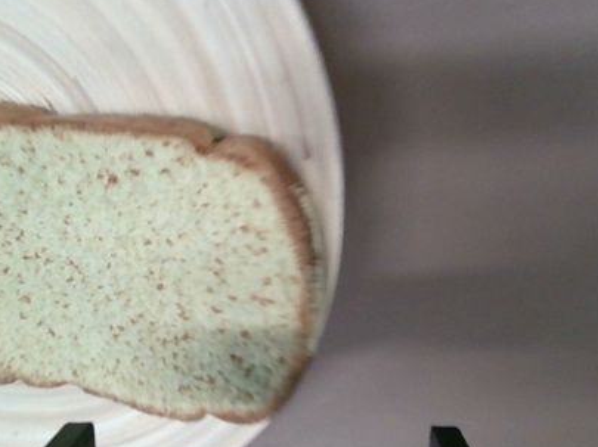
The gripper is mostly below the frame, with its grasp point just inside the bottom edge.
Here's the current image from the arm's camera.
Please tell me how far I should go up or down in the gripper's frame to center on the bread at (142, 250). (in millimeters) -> Up: 50 millimeters
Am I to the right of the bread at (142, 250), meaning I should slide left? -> Yes
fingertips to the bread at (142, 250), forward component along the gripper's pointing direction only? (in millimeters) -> Around 30 millimeters
